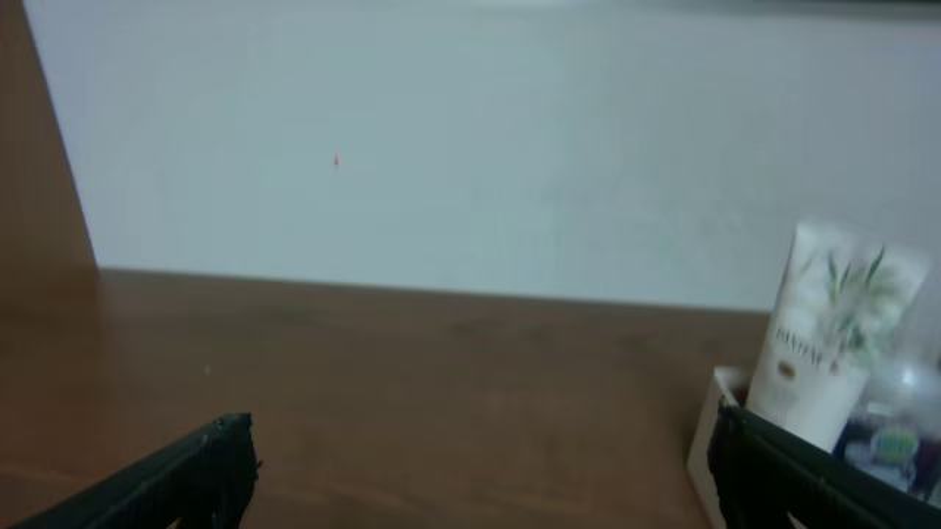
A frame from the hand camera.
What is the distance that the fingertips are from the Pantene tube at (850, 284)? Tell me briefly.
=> approx 0.255 m
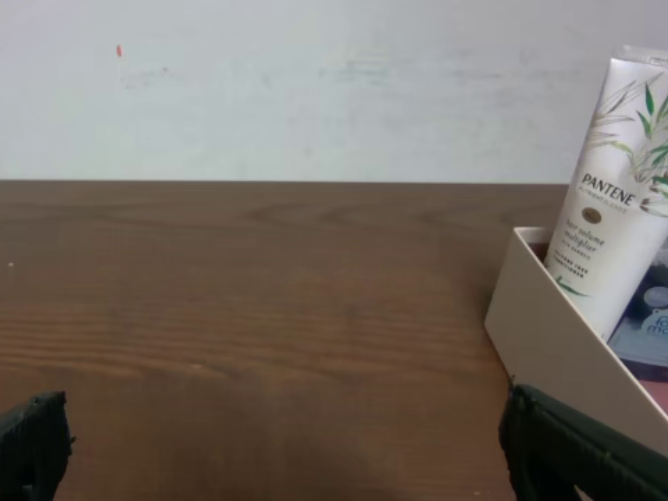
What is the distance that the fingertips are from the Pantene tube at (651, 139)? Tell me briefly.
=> approx 0.247 m
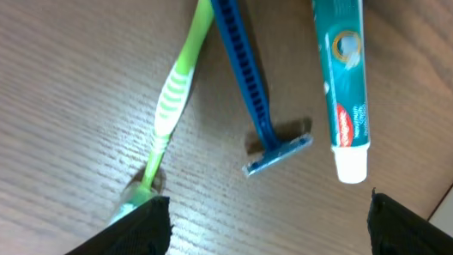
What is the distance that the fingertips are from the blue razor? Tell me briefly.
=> approx 0.069 m
